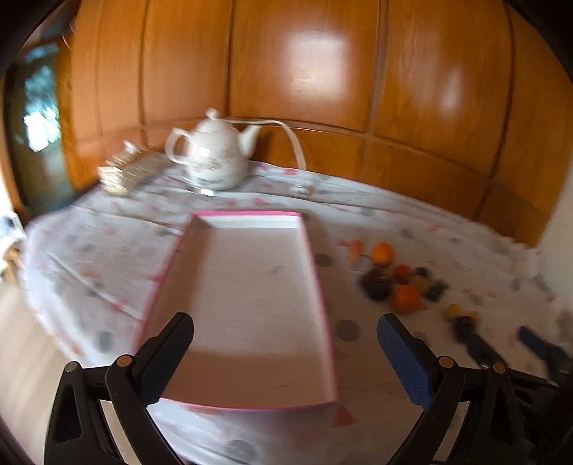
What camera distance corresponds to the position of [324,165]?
1.783 ft

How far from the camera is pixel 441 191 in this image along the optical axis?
1.546ft

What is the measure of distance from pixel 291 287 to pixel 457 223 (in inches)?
20.30

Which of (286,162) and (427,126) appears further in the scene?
(286,162)

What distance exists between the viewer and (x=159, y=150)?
25.61 inches

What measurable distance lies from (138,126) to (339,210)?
792 millimetres

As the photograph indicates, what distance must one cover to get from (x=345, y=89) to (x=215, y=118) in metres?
0.32

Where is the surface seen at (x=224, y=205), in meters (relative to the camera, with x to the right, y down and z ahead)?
(-0.125, -0.090, 0.437)

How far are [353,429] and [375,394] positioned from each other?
0.04 metres

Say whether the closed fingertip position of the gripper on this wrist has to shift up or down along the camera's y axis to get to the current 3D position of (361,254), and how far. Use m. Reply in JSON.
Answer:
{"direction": "up", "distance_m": 0.027}

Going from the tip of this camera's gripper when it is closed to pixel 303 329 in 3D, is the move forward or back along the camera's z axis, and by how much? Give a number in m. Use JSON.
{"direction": "forward", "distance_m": 0.101}

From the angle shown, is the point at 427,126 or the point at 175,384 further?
the point at 427,126

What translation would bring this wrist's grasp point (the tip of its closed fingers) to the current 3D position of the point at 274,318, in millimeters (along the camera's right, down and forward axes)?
(-12, 43, 110)

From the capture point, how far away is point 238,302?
0.26m

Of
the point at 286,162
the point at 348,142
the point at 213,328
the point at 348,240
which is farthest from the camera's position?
the point at 286,162

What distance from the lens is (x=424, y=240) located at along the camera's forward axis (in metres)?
0.40

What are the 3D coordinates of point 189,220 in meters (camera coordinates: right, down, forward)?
(-0.158, -0.047, 0.340)

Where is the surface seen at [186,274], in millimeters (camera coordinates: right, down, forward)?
(-136, 35, 283)

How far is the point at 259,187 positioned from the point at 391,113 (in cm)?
37.8

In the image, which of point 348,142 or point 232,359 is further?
point 348,142

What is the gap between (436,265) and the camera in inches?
13.60

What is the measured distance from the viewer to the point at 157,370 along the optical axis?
65 millimetres

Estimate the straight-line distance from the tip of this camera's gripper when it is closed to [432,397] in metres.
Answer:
0.10

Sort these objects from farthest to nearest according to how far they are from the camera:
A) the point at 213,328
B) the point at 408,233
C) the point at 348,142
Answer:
1. the point at 348,142
2. the point at 408,233
3. the point at 213,328

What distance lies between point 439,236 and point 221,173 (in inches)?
20.10

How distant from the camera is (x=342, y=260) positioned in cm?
33.3

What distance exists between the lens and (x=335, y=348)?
0.22 metres
